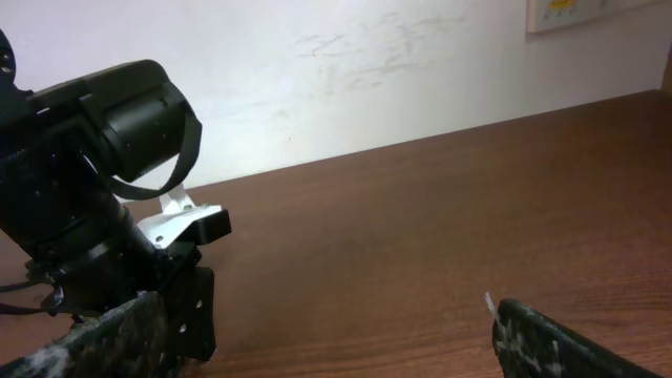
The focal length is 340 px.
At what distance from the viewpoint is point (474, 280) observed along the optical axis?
316 millimetres

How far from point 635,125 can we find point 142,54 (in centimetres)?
77.3

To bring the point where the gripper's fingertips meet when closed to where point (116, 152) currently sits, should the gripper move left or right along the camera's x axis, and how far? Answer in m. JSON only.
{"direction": "left", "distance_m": 0.131}

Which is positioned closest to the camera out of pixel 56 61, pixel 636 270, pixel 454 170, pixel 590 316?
pixel 590 316

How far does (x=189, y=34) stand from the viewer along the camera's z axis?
539mm

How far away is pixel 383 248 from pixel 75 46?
577mm

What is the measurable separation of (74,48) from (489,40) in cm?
67.3

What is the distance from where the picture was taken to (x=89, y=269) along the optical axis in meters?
0.206

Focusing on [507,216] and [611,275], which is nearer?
[611,275]

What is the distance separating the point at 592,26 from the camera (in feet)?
1.794

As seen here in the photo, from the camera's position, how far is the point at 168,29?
535 millimetres

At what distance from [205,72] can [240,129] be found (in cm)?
11.0

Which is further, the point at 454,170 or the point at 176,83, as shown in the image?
the point at 176,83

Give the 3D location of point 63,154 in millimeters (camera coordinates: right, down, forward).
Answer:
(-151, -18, 189)

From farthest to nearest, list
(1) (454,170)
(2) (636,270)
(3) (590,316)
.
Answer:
(1) (454,170)
(2) (636,270)
(3) (590,316)

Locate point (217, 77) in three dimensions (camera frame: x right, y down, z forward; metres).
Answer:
(-0.193, -0.186, 0.570)

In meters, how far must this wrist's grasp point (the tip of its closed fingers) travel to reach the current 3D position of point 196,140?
0.191

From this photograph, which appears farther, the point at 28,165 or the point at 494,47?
the point at 494,47

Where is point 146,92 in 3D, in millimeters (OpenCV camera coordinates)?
(-123, -62, 222)

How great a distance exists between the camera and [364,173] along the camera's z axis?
1.816 ft

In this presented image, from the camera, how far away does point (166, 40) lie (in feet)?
1.777

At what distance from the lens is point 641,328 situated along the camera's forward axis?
245 millimetres

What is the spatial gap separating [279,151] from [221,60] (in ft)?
0.600

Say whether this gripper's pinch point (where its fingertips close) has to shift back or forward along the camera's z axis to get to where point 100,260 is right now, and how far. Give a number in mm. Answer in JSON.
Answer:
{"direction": "forward", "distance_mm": 114}

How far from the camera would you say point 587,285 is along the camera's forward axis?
0.285 m

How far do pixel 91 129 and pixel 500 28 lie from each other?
1.909 feet

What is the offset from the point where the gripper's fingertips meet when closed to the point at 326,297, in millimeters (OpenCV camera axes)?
(-7, 74, 242)
